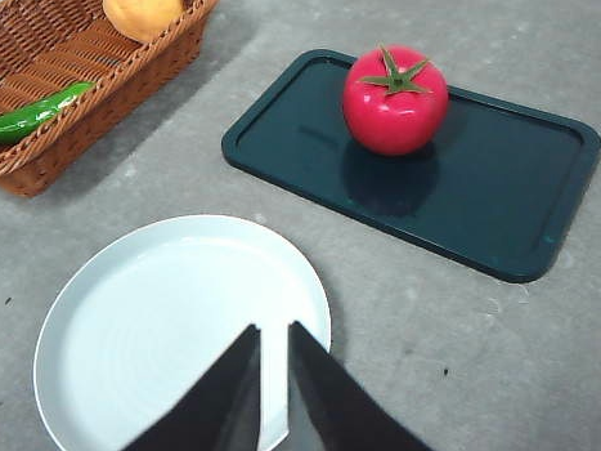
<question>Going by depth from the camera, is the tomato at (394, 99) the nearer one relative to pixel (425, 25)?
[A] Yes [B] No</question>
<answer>[A]</answer>
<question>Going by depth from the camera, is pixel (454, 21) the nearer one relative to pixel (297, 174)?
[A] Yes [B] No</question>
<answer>[B]</answer>
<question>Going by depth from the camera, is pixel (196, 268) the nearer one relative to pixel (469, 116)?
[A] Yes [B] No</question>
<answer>[A]</answer>
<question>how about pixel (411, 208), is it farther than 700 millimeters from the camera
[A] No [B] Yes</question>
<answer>[A]</answer>
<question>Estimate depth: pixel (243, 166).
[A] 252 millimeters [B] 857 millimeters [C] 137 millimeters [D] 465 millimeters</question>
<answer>[D]</answer>
